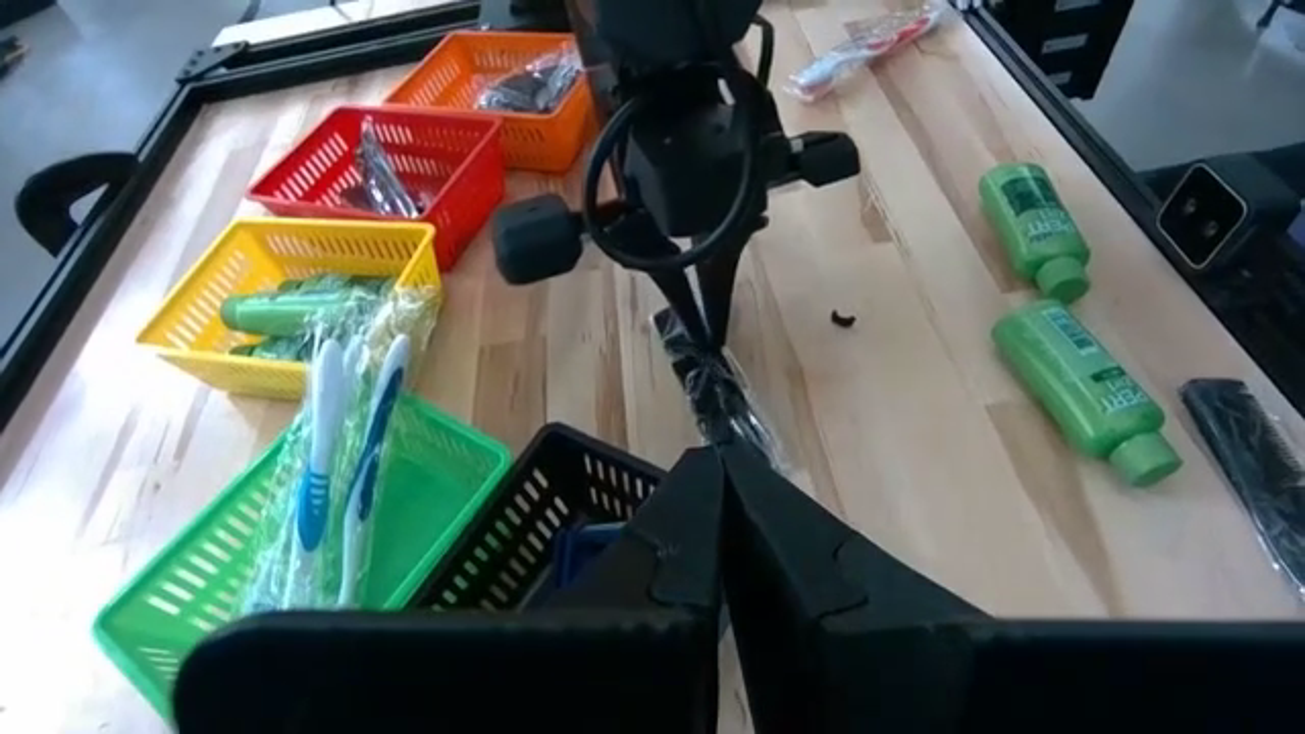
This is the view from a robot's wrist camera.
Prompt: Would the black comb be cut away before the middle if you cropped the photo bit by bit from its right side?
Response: Yes.

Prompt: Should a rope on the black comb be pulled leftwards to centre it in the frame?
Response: Yes.

